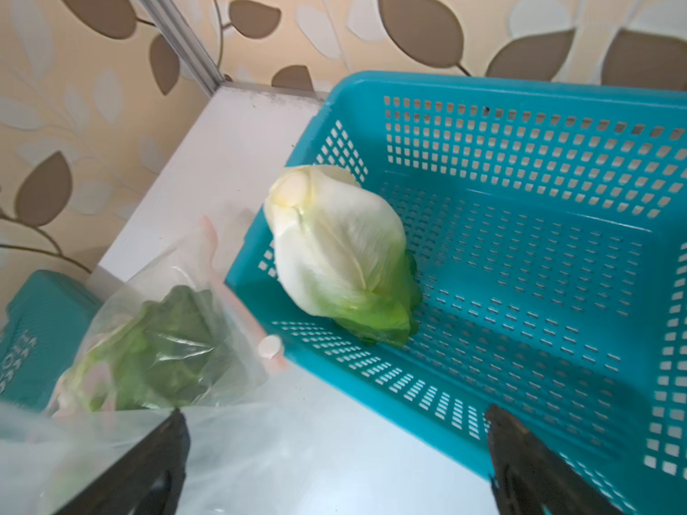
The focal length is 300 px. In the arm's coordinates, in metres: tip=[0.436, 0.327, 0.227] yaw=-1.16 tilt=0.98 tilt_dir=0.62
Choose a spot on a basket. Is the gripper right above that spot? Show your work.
Basket: pixel (549, 94)
Going straight down, the gripper lands at: (405, 431)
Offset right in the picture ≈ 0.144 m
Offset up in the picture ≈ 0.215 m
Picture right, in the arm's axes = (cos(yaw), sin(yaw)) = (cos(-1.16), sin(-1.16)) = (0.399, -0.917)
Picture up, in the arm's axes = (-sin(yaw), cos(yaw)) = (0.917, 0.399)
Move = offset right × picture right + offset up × picture up = 0.144 × (0.399, -0.917) + 0.215 × (0.917, 0.399) = (0.255, -0.046) m
New position = tip + move = (0.436, 0.327) + (0.255, -0.046) = (0.691, 0.281) m
Distance to move = √(0.255² + (-0.046)²) = 0.259 m
Lined up (within 0.02 m)? 0.259 ≥ 0.02, so no
